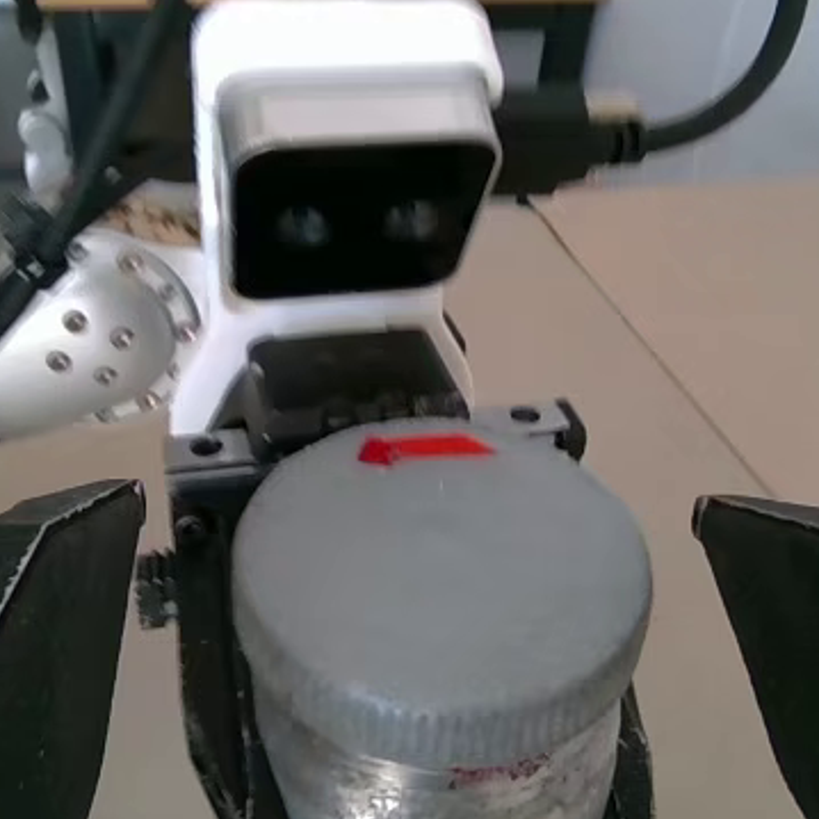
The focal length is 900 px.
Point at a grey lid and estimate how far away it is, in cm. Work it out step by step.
Location: (443, 612)
Endpoints: (233, 594), (649, 594)
Size in pixels = 649 - 233 = 416 px
Actual size ≈ 4.4 cm
Depth = focal length · actual size / size in pixels = 900 · 4.4 / 416 = 9.5 cm
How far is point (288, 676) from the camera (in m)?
0.09
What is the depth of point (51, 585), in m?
0.07
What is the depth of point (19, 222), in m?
0.18
